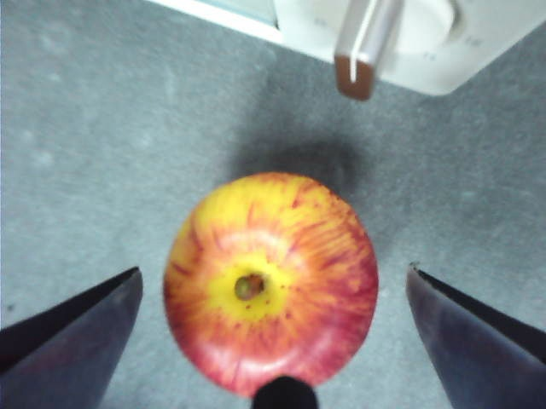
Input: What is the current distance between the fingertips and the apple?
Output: 0.027 meters.
